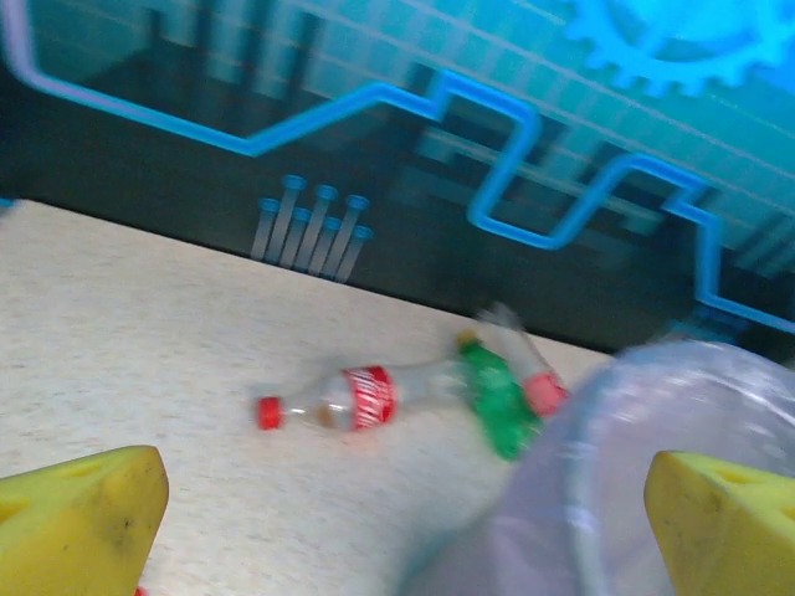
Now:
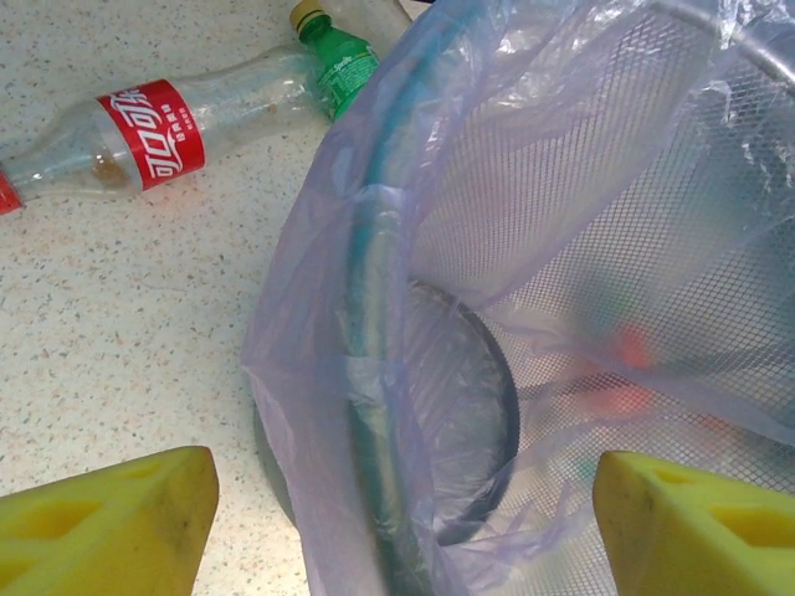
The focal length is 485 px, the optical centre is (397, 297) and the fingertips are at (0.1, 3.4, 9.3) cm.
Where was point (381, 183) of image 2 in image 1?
[577, 440]
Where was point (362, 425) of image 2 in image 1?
[578, 537]
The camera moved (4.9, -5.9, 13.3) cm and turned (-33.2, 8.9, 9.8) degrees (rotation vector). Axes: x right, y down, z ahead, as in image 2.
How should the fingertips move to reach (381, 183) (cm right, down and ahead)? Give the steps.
Same point in image 1: (577, 440)
Lens distortion: small
With the camera's turn undone = (577, 440) rotated by (33.2, -8.9, -9.8) degrees = (493, 126)
Shift in x = 493 - 381 = 112 px
Pixels from centre = 493 - 397 = 96 px
Depth = (focal length × move right - pixels from centre × move ahead) / shift = (485 × 4.9 - 96 × 13.3) / 112 = (2376.5 - 1276.8) / 112 = 1099.7 / 112 = 9.8 cm
Right of the camera = (x - centre x) × depth / focal length = (381 - 397) × 9.8 / 485 = -0.3 cm
Down from the camera = (y - centre y) × depth / focal length = (183 - 297) × 9.8 / 485 = -2.3 cm
From the fingertips = (right, down, depth) - fingertips = (-0.3, -2.3, 9.8) - (0.1, 3.4, 9.3) = (-0.4, -5.7, 0.5) cm
Would the fingertips close on that exact spot? no
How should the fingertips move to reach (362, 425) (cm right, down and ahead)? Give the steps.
Same point in image 1: (578, 537)
Lens distortion: small
With the camera's turn undone = (578, 537) rotated by (33.2, -8.9, -9.8) degrees = (494, 212)
Shift in y = 212 - 425 = -213 px
Pixels from centre = 212 - 297 = -85 px
Depth = (focal length × move down - pixels from centre × move ahead) / shift = (485 × (-5.9) - (-85) × 13.3) / (-213) = (-2861.5 - (-1130.5)) / (-213) = -1731 / (-213) = 8.1 cm
Right of the camera = (x - centre x) × depth / focal length = (362 - 397) × 8.1 / 485 = -0.6 cm
Down from the camera = (y - centre y) × depth / focal length = (425 - 297) × 8.1 / 485 = 2.1 cm
From the fingertips = (right, down, depth) - fingertips = (-0.6, 2.1, 8.1) - (0.1, 3.4, 9.3) = (-0.7, -1.3, -1.2) cm
Would the fingertips close on that exact spot? maybe
